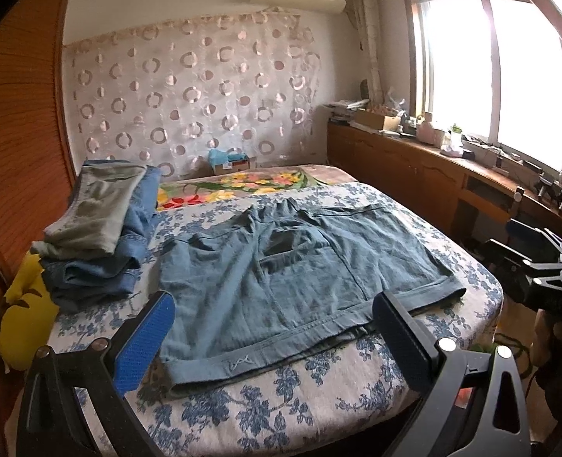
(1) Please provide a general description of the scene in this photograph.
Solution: The photograph shows a bedroom in which a dark grey garment is spread out on a bed with a floral cover, beside a stack of folded clothing. A wooden counter holding assorted items runs beneath a bright window on the right. Black gripper parts are visible along the lower and right edges of the view.
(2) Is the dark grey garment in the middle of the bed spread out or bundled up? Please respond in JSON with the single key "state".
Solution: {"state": "spread out"}
(3) In the actual world, the flowered bedspread at column 264, row 406 is how far from the spot at column 165, row 61, in mm?
Solution: ~2190 mm.
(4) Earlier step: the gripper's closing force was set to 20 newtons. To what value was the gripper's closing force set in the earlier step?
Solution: 20 newtons
(5) Using depth, how far is the spot at column 186, row 115 from the spot at column 218, row 327, in mm?
Solution: ~1977 mm.
